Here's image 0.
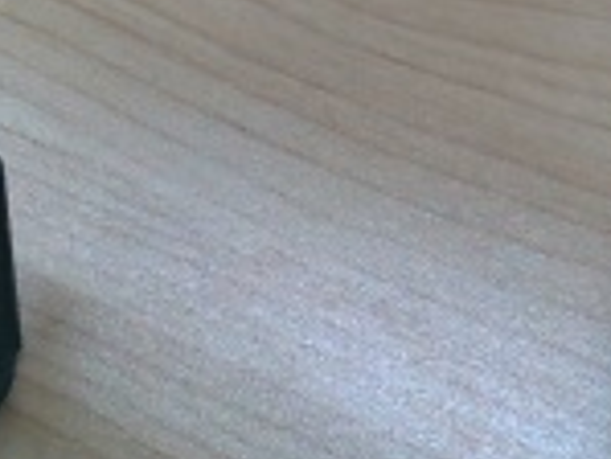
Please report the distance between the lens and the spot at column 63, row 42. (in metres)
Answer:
about 0.121 metres
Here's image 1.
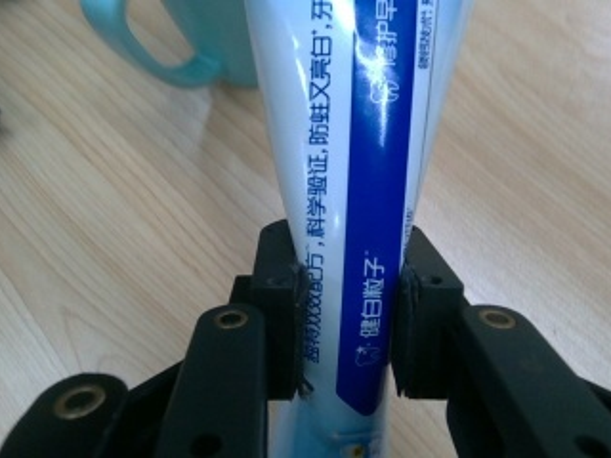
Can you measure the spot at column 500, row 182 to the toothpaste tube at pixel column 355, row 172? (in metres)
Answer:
about 0.145 metres
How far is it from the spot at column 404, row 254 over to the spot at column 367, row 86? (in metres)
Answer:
about 0.032 metres
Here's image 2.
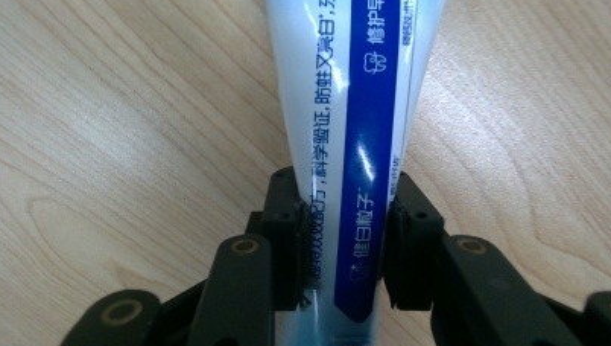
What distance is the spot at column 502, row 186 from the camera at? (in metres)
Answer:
about 0.115 metres
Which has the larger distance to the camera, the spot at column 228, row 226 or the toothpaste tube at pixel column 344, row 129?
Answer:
the spot at column 228, row 226
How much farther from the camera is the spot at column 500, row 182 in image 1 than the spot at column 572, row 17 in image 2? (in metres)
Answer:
0.093 metres
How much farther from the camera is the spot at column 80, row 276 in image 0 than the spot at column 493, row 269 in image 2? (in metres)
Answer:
0.045 metres
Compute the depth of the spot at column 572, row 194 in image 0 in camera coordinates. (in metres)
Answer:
about 0.112 metres
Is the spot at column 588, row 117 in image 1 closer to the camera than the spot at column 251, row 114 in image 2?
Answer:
no
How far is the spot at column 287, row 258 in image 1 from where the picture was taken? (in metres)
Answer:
about 0.085 metres
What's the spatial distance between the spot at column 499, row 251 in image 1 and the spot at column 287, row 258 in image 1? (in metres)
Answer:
about 0.136 metres
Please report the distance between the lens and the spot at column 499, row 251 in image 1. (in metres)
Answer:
about 0.187 metres
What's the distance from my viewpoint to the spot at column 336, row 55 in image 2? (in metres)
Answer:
about 0.071 metres
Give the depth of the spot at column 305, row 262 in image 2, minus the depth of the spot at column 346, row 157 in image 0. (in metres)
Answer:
-0.031 metres
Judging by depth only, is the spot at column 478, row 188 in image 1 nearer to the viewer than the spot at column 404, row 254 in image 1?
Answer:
no
